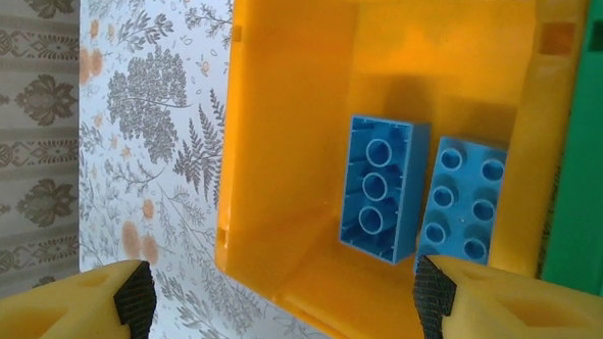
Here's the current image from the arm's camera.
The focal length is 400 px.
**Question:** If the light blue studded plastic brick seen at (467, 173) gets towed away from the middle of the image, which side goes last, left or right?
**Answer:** left

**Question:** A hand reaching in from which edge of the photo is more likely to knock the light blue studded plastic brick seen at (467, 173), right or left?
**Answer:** right

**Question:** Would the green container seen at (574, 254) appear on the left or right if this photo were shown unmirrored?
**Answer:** right

